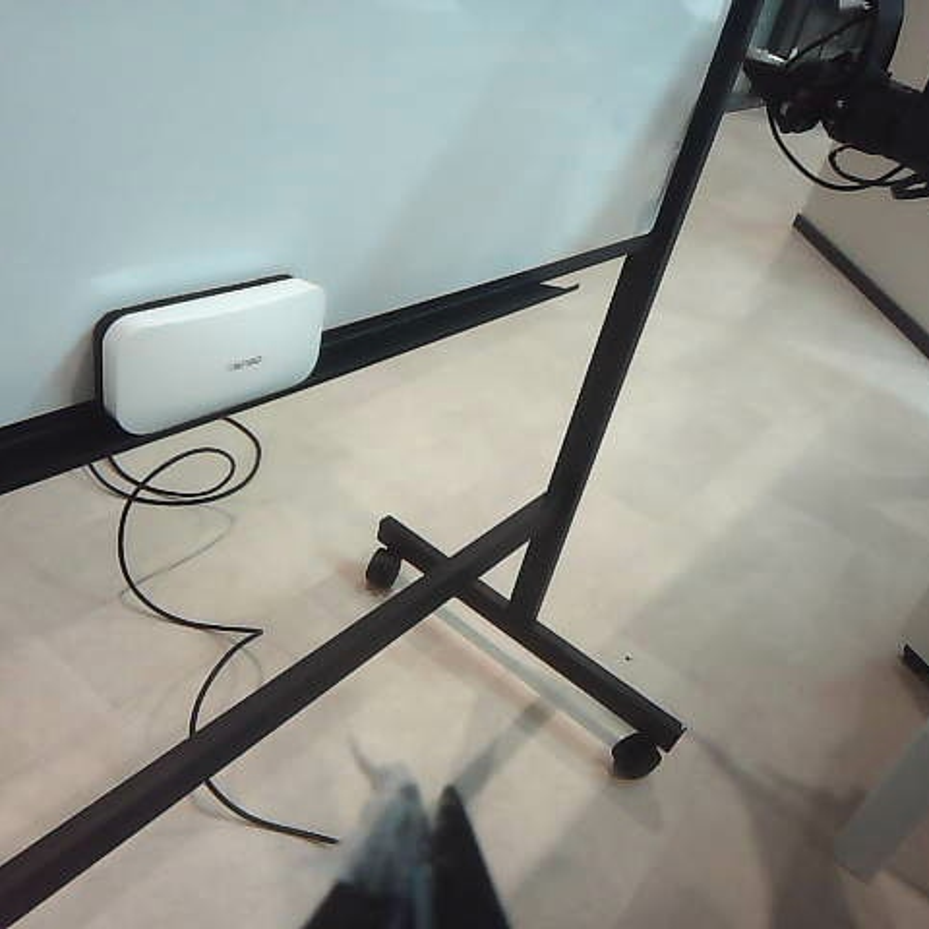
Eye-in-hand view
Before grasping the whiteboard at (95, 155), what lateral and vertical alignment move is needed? Slide 169 mm left and 14 mm up.
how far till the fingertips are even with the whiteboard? Close to 324 mm.
